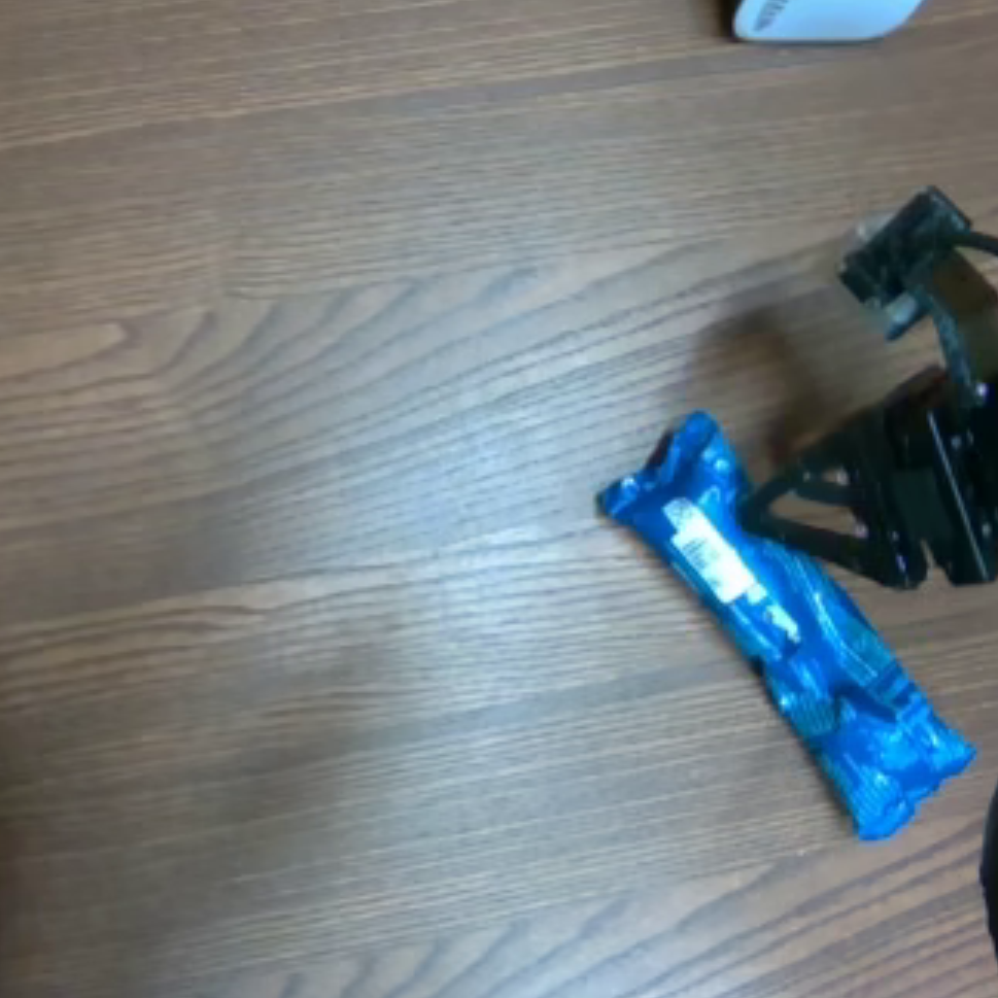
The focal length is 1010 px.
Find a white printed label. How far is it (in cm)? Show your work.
Location: (702, 548)
Edges: (669, 503), (743, 595)
Size in the image = sqrt((743 - 669)^2 + (595 - 503)^2) = 118 px
Real size ≈ 5.1 cm
Depth = focal length * real size / size in the image = 1010 * 5.1 / 118 = 43.7 cm
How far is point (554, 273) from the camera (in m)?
0.472
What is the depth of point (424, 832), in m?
0.432
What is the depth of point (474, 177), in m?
0.474
